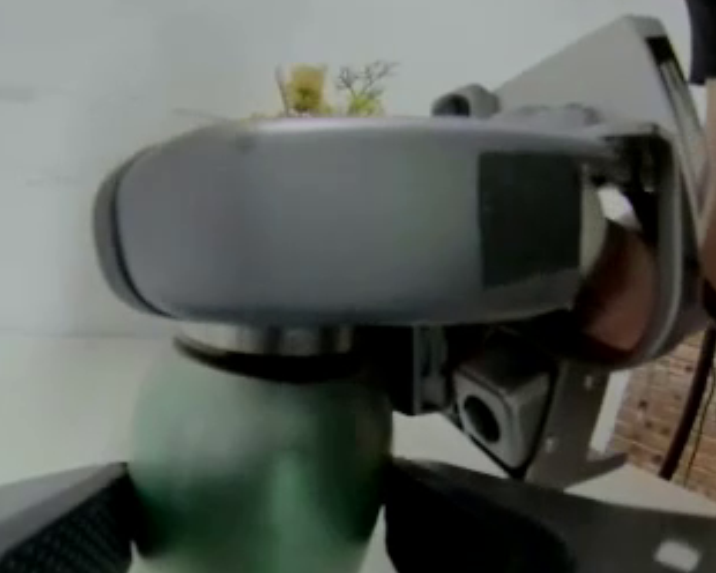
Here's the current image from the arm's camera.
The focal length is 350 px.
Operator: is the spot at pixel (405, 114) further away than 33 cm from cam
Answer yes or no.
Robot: Yes
